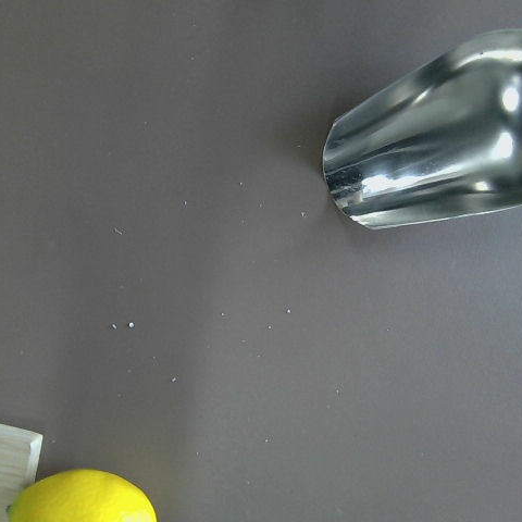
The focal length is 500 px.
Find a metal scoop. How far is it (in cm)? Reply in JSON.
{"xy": [485, 129], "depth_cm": 29.4}
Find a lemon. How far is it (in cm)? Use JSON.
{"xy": [90, 495], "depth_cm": 29.6}
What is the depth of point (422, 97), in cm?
29.2
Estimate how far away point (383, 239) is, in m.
0.325
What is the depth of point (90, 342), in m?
0.331
